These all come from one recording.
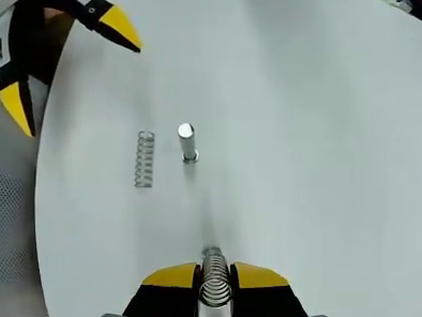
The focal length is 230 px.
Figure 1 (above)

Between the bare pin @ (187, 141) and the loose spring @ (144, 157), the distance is 63 mm.
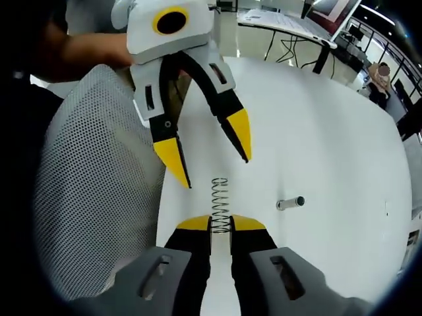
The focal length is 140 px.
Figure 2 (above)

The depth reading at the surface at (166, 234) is 171 mm.
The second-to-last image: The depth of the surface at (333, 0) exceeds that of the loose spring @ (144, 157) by 126 mm.
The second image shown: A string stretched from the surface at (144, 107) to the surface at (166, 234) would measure 171 mm.
